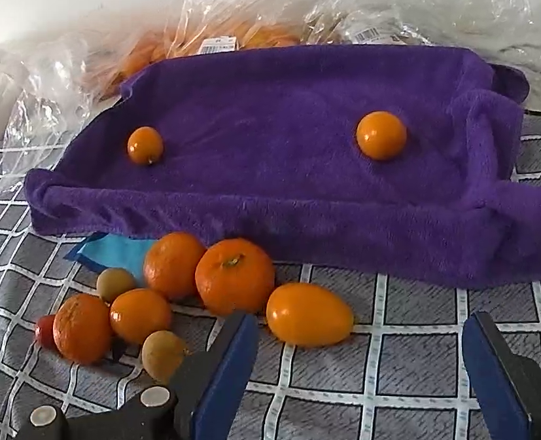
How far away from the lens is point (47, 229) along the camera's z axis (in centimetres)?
30.7

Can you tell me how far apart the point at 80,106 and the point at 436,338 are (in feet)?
1.394

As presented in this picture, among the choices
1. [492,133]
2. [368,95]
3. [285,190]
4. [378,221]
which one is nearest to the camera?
[378,221]

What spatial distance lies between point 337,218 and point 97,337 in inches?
5.92

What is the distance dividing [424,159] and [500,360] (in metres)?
0.197

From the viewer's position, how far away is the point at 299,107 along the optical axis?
1.111 ft

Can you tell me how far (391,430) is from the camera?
15.4 centimetres

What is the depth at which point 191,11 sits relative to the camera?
1.464ft

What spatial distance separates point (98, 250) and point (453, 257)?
240 mm

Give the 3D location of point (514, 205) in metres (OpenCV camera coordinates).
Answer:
(0.118, -0.007, 0.171)

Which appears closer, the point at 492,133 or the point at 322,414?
the point at 322,414

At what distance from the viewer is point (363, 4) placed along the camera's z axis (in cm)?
36.8

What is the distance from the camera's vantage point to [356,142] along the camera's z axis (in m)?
0.282

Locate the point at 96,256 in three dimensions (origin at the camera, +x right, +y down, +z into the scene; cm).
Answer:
(-13.0, 2.7, 27.9)

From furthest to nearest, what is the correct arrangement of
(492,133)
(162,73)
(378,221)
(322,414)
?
(162,73)
(492,133)
(378,221)
(322,414)

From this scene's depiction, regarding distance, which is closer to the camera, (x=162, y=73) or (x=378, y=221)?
(x=378, y=221)

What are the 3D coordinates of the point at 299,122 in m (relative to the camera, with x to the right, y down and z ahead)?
(0.023, -0.079, 0.323)

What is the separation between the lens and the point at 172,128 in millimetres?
363

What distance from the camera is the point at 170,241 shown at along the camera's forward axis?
0.749 feet

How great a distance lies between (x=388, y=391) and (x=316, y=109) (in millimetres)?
237

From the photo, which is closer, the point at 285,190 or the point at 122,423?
the point at 122,423

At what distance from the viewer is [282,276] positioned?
22.8 cm

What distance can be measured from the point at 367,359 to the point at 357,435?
0.038 m
